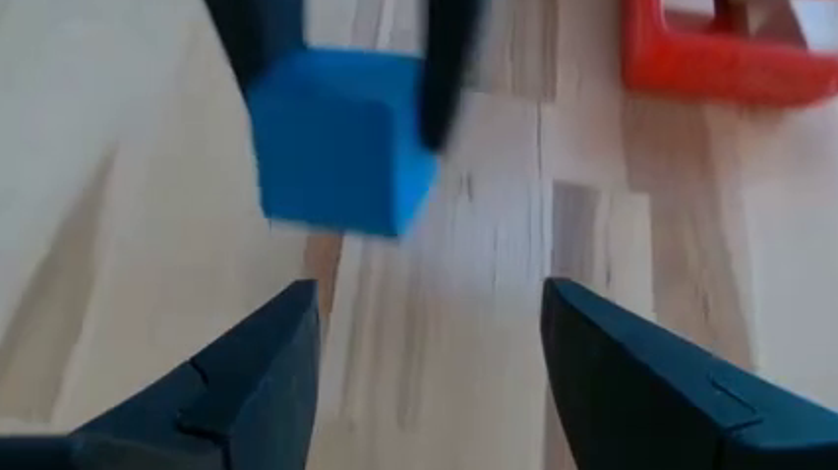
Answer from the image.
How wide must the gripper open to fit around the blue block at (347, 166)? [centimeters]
Approx. 3.3 cm.
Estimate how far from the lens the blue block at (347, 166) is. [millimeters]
Approx. 121 mm.
